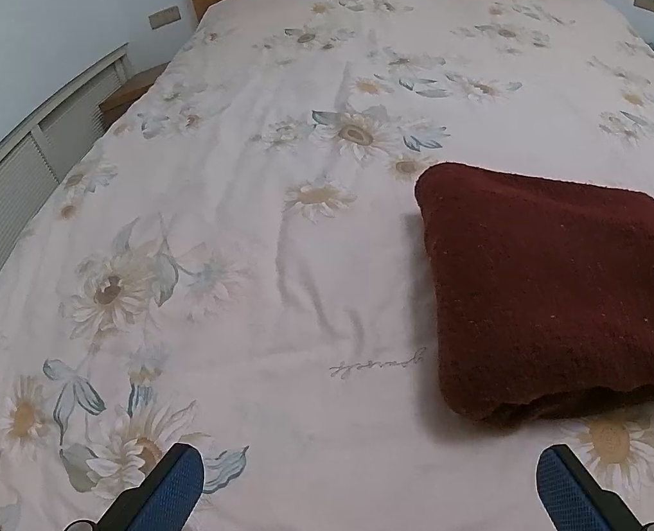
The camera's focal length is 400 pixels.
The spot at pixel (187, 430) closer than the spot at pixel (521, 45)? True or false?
true
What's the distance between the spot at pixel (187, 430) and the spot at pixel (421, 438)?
7.0 inches
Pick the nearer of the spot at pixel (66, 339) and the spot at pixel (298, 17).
the spot at pixel (66, 339)
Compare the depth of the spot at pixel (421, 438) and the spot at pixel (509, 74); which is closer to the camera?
the spot at pixel (421, 438)
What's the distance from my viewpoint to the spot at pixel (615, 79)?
26.0 inches
